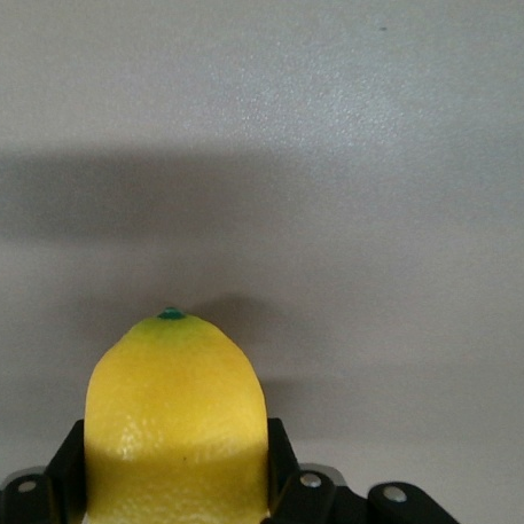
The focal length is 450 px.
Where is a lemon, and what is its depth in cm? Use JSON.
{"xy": [176, 436], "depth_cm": 12.1}
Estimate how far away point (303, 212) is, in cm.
14.9
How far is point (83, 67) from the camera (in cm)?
14.1
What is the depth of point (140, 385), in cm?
12.8
